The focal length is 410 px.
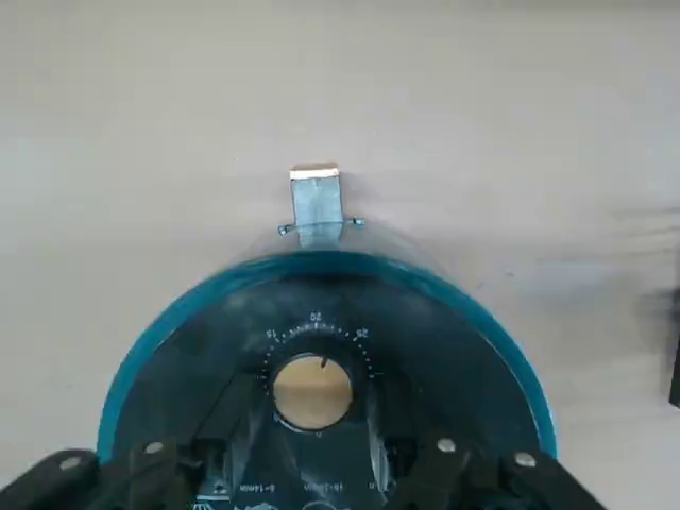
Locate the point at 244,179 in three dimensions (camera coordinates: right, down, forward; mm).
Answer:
(-101, -83, 422)

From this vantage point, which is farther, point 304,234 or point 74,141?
point 74,141

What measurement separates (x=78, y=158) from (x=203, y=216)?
141 mm

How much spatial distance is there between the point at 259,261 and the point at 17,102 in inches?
16.21

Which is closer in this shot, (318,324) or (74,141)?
(318,324)

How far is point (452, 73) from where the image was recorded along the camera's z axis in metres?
0.41

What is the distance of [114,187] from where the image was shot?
0.42 metres

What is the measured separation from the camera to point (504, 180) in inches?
16.53

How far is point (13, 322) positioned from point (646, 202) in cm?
68.7

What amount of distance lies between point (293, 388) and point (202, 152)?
0.33 m

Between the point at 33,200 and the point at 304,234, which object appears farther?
the point at 33,200

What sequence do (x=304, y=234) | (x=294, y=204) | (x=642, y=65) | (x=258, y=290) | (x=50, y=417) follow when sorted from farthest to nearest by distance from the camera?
(x=50, y=417) > (x=642, y=65) > (x=294, y=204) > (x=304, y=234) > (x=258, y=290)

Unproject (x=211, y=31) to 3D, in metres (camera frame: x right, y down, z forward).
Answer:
(-0.130, -0.226, 0.403)

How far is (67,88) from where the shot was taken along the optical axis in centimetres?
41.2

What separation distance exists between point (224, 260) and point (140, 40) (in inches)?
9.20

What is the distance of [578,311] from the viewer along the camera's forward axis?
1.436 feet

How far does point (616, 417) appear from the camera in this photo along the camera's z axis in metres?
0.45

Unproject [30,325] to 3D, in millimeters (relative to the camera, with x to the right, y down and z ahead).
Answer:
(-343, 73, 446)

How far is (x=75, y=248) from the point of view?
1.424 ft

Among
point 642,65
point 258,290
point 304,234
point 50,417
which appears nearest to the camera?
point 258,290

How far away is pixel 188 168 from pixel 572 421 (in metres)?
0.50

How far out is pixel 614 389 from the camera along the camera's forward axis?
449 millimetres

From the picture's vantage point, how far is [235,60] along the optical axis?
406 millimetres
